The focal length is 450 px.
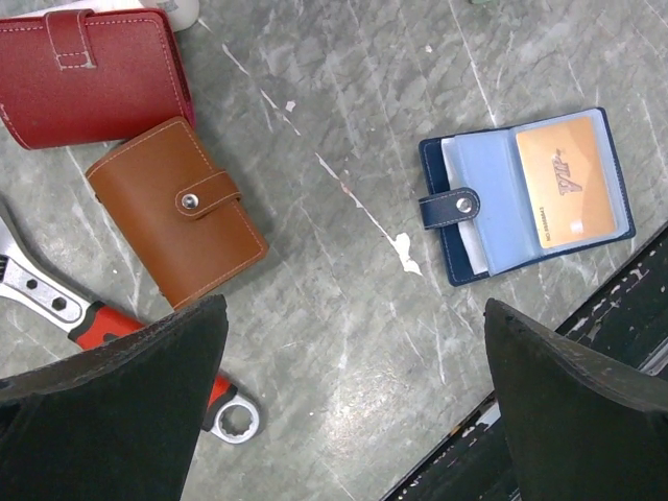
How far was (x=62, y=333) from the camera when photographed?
1.021 feet

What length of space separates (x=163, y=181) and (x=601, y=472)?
0.28 metres

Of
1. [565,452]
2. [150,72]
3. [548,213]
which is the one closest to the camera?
[565,452]

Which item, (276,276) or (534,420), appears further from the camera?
(276,276)

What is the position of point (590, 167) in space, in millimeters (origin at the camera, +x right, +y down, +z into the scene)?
(183, -60, 307)

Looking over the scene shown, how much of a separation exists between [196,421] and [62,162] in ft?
0.84

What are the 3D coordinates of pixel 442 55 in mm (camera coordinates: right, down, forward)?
(81, -145, 330)

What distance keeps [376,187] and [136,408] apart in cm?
25.3

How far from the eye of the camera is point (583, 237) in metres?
0.31

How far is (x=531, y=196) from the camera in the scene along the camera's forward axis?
12.32 inches

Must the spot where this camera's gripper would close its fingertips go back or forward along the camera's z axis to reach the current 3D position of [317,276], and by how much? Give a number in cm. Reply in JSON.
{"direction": "forward", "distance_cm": 17.3}

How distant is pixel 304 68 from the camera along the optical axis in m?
0.32

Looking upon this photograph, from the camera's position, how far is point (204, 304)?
0.14m

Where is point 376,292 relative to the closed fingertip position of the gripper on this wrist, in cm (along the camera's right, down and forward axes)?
(2.4, 1.2, 17.5)

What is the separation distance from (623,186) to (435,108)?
15.5 centimetres

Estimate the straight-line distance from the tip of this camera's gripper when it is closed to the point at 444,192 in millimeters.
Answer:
163

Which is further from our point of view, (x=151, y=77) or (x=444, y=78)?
(x=444, y=78)

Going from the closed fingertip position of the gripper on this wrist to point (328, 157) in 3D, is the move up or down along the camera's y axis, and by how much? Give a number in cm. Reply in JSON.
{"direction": "up", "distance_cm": 8.5}

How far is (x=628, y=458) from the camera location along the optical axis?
0.06 meters

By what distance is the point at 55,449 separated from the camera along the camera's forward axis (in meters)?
0.07

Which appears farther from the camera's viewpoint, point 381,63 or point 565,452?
point 381,63

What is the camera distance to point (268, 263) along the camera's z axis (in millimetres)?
320

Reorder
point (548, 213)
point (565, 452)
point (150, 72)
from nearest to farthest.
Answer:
point (565, 452) → point (150, 72) → point (548, 213)

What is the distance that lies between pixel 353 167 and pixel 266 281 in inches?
3.99

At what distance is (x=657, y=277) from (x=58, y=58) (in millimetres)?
437

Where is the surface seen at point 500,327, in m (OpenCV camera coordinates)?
(0.048, 0.022, 0.125)

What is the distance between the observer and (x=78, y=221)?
31.4 centimetres
